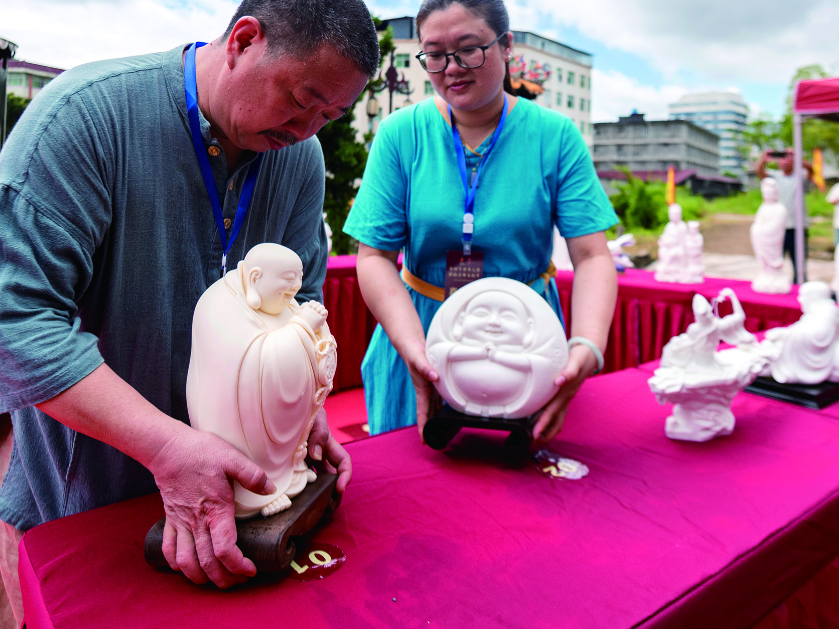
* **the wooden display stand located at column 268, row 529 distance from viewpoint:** 824 millimeters
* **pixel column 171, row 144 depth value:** 907 millimeters
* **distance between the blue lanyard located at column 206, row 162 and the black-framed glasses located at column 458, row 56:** 499 millimeters
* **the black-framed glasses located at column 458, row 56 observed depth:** 1228 millimeters
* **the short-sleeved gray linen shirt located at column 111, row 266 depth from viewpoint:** 894 millimeters
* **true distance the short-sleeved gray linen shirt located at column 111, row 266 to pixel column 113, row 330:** 80 millimeters
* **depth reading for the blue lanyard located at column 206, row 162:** 930 millimeters
